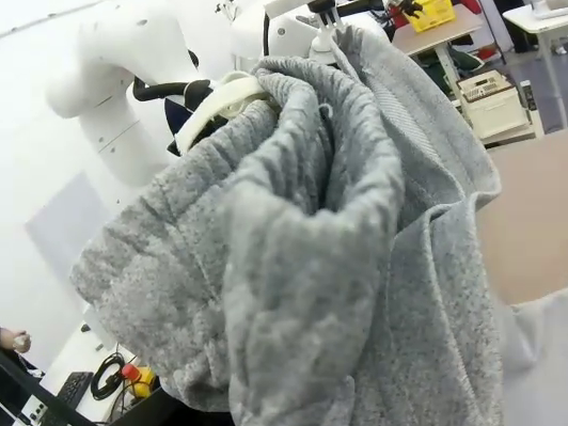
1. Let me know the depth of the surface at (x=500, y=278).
Looks like 44.8 cm.
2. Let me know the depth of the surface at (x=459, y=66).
Looks like 299.6 cm.
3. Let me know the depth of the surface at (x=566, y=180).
Looks like 50.4 cm.
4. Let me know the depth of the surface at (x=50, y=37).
Looks like 274.2 cm.
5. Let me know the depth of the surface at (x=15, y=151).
Looks like 236.9 cm.
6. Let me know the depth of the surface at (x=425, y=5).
Looks like 202.1 cm.
